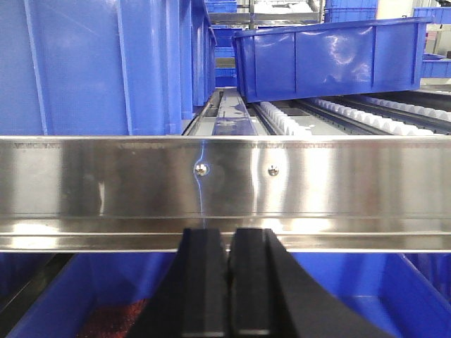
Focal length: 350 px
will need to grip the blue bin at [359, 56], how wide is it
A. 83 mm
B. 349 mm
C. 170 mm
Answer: C
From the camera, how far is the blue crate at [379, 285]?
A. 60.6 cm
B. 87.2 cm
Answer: B
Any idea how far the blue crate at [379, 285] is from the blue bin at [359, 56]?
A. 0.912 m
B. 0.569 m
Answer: B
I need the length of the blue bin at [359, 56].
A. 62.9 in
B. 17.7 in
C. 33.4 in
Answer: B
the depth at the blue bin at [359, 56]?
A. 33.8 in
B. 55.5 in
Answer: A
